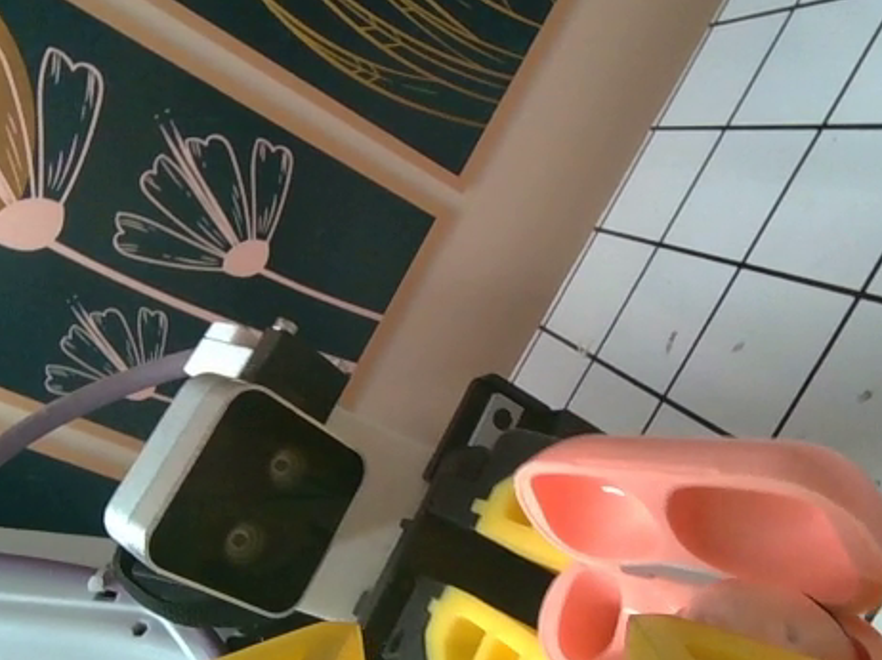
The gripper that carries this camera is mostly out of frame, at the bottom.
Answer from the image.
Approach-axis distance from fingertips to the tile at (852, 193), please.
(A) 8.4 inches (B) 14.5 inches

(B)

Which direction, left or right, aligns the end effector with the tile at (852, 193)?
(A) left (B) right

(B)

